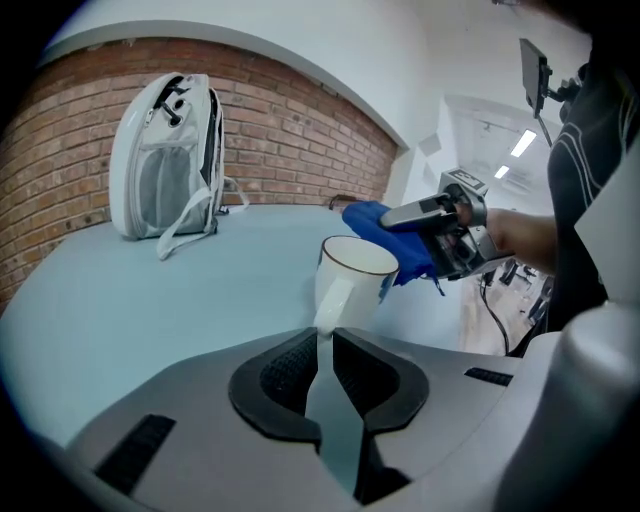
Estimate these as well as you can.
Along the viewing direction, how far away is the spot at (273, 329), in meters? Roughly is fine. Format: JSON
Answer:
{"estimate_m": 0.16}
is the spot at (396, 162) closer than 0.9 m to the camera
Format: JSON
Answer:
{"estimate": false}
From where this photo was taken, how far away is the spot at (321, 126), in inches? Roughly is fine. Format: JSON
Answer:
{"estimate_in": 27}
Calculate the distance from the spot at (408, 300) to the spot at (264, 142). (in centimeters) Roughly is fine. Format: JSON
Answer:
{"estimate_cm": 78}
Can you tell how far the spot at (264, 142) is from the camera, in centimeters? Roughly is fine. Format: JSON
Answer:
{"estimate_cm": 56}
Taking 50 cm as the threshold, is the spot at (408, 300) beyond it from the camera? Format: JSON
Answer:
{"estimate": false}
